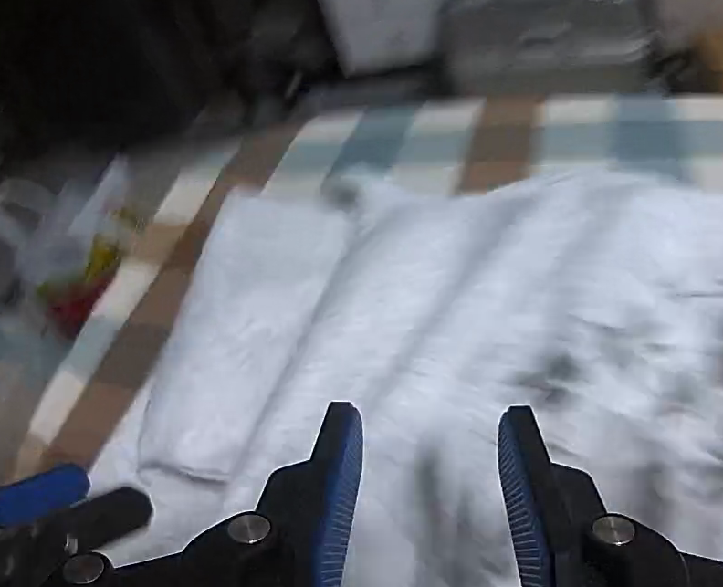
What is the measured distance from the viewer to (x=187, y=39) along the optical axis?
1.595 metres

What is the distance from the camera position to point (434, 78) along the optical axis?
137.9cm

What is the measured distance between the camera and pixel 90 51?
1530 mm

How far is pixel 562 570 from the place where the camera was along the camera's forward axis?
0.237 ft

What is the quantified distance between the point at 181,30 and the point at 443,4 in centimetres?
84.9

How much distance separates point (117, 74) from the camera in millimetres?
1579

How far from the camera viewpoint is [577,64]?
3.321ft

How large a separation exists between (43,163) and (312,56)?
129.9 centimetres

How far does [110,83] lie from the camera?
5.281 ft

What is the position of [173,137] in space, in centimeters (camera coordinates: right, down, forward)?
(-62.1, -49.8, 172.1)

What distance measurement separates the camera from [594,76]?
1.019m

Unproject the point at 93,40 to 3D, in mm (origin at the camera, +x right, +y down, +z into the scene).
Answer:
(-863, -771, 1497)

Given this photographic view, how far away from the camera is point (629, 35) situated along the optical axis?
95.0 centimetres

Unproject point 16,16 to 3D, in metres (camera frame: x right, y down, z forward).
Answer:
(-1.213, -0.912, 1.492)

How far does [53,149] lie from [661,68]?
209.8cm

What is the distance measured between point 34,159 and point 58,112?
0.369 m
